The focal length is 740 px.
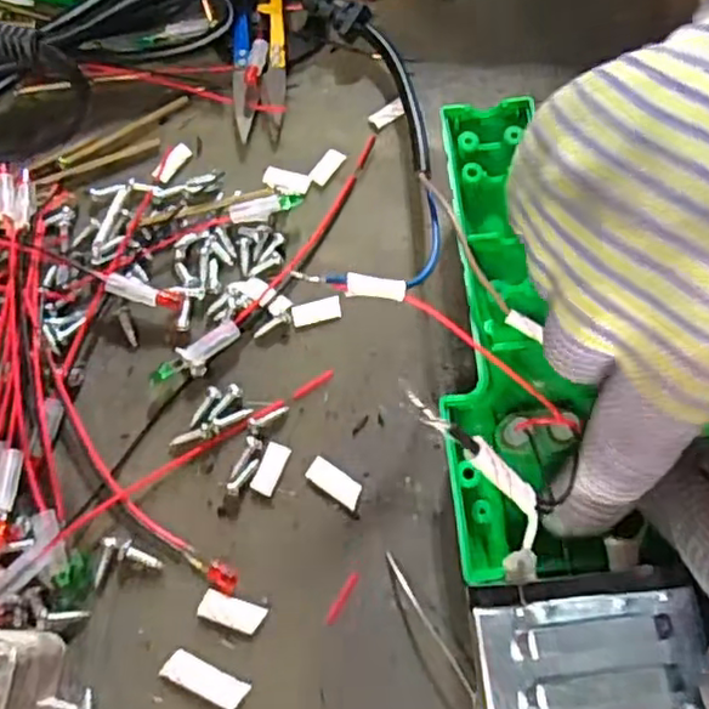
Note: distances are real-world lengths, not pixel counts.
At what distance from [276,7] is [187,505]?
200 millimetres

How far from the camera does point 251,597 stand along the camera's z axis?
23.7cm

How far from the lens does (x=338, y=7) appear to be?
0.948 feet

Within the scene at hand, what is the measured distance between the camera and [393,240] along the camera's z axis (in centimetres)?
27.3

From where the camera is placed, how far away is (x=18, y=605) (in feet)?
0.79

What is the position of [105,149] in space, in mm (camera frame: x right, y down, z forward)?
(-99, -83, 290)

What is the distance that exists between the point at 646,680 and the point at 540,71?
215mm

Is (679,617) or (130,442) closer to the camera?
(679,617)

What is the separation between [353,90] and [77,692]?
8.81 inches

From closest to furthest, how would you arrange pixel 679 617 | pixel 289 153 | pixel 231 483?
pixel 679 617 < pixel 231 483 < pixel 289 153

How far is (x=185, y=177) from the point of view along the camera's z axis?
0.935 ft

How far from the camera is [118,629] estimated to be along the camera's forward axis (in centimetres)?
23.7

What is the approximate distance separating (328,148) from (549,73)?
96mm

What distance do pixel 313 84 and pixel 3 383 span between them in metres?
0.16

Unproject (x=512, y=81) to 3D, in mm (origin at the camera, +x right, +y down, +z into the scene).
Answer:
(65, -113, 287)

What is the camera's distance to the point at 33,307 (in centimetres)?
26.3

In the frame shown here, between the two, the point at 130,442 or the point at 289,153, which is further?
the point at 289,153

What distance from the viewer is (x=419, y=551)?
0.783 ft

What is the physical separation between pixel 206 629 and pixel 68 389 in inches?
3.57

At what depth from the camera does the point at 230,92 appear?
0.973 feet

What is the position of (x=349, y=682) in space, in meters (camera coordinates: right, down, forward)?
(-0.001, 0.090, 0.229)

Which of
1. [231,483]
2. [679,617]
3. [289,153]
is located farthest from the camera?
[289,153]
